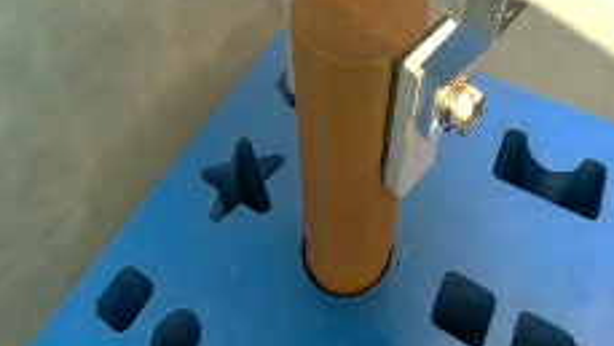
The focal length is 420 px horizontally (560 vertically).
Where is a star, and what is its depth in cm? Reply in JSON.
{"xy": [242, 181], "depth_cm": 24.9}
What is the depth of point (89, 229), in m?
0.263
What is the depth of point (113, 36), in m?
0.280
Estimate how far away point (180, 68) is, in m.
0.305
